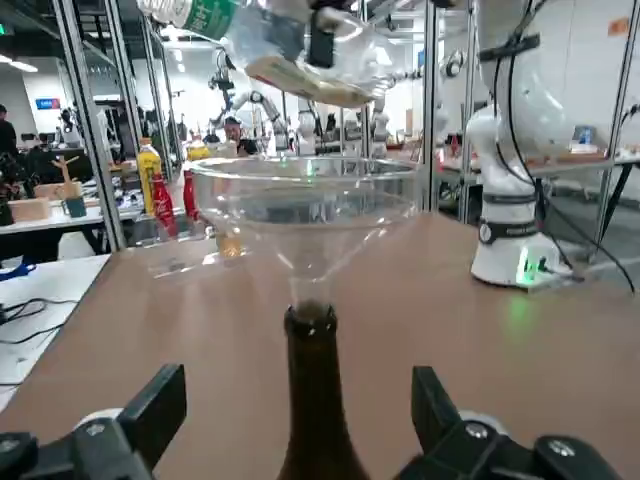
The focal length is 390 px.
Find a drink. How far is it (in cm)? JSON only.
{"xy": [163, 205], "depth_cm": 117.1}
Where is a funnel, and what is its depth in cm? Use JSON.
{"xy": [312, 209], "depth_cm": 16.8}
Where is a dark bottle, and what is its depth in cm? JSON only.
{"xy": [321, 454], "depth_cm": 23.2}
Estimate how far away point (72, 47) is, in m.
1.048
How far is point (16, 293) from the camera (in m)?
1.028
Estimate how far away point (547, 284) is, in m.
0.865
